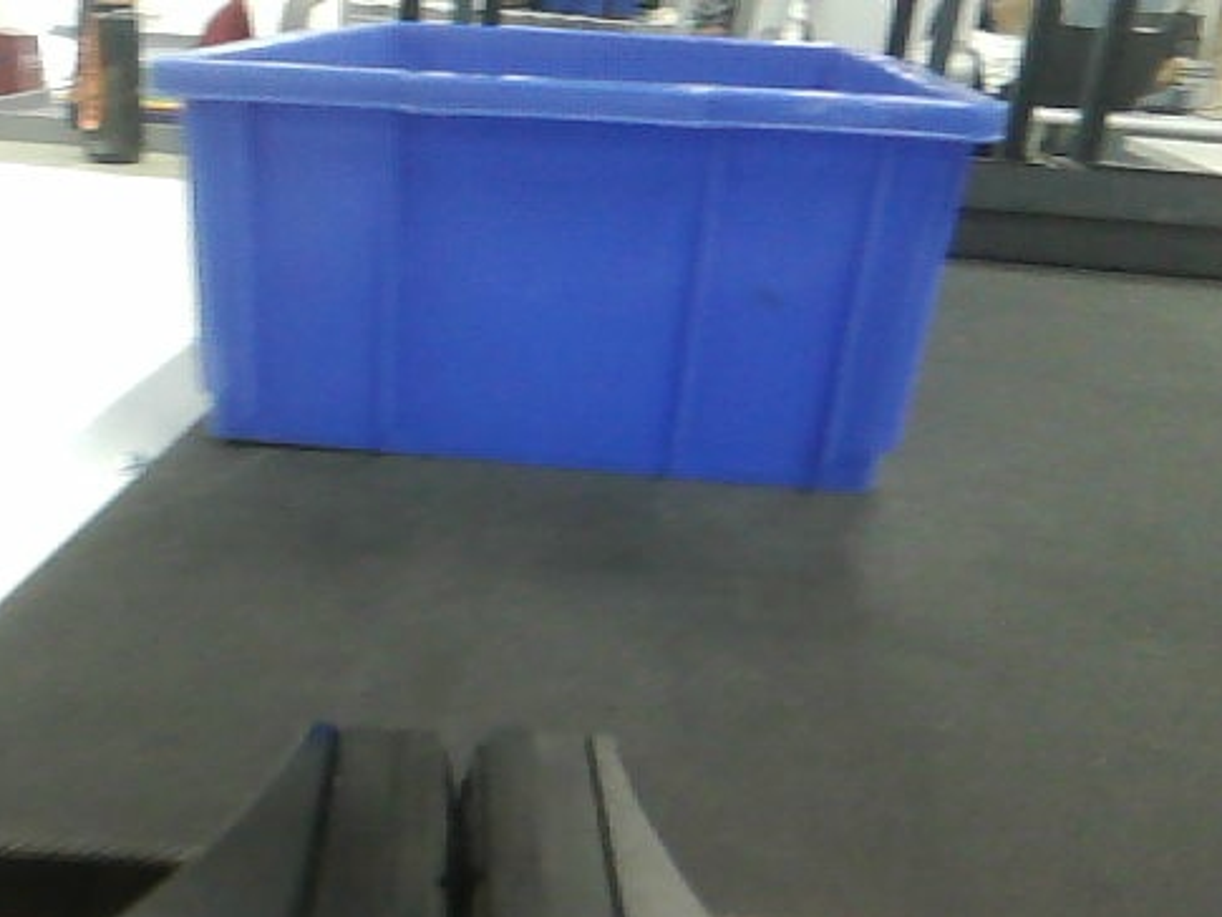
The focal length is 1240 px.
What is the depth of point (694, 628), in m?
0.447
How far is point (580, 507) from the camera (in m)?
0.541
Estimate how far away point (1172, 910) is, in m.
0.322
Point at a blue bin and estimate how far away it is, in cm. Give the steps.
Position in the image: (631, 253)
Edge pixels: (195, 217), (939, 276)
Apparent span = √((939 - 195)² + (276 - 217)²) = 746 px
True span ≈ 31.9 cm
Distance from the camera = focal length × true span / apparent span = 1240 × 31.9 / 746 = 53.0 cm
